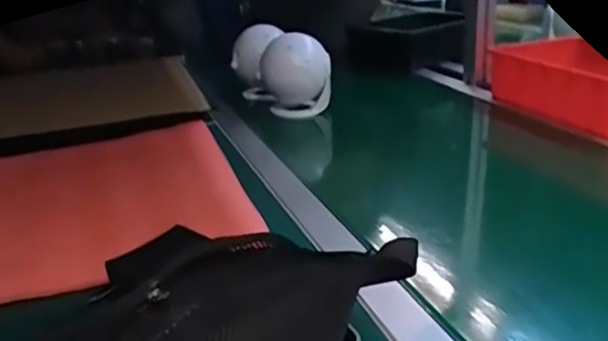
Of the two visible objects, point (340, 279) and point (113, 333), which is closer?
point (113, 333)

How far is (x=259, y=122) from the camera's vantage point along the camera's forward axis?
130.4 cm

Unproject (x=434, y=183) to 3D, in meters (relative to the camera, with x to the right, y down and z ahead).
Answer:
(0.314, 0.032, 1.475)

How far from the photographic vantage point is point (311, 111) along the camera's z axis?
3.464ft

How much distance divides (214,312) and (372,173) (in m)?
1.059

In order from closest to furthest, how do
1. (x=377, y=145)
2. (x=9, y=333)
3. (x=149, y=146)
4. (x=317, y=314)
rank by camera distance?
(x=317, y=314), (x=9, y=333), (x=149, y=146), (x=377, y=145)

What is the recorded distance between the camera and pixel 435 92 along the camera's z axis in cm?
141.4

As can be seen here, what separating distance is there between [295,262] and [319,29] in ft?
3.054

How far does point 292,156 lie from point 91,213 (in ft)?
1.173

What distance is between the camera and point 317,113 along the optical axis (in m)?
1.059

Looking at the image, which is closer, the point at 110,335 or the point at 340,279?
the point at 110,335

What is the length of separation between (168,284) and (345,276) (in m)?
0.119

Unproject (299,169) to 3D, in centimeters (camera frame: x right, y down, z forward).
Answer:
(-0.7, -0.2, 103.0)

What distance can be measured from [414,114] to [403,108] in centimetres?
3.4

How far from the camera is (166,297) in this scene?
380mm

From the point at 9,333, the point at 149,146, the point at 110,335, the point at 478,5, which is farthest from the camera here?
the point at 478,5

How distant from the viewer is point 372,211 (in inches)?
55.97

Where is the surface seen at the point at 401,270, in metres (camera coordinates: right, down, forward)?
(0.072, 0.074, 0.453)

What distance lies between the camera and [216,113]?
1.020 metres

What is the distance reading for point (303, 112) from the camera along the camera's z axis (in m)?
1.055

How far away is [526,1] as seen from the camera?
2.130 metres

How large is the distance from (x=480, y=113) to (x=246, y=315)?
2.968 ft
